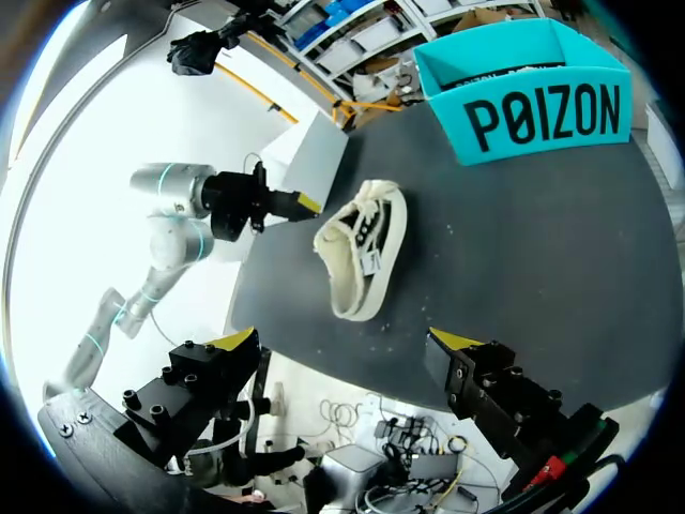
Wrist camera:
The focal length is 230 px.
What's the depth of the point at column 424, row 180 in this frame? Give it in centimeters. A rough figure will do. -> 40
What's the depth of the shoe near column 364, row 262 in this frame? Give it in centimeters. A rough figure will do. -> 34
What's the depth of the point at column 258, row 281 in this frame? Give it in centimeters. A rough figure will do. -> 69
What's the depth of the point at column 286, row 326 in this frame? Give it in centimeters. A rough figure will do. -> 51
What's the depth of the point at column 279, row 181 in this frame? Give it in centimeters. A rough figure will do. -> 85
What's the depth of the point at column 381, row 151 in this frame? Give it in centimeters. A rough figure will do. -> 52
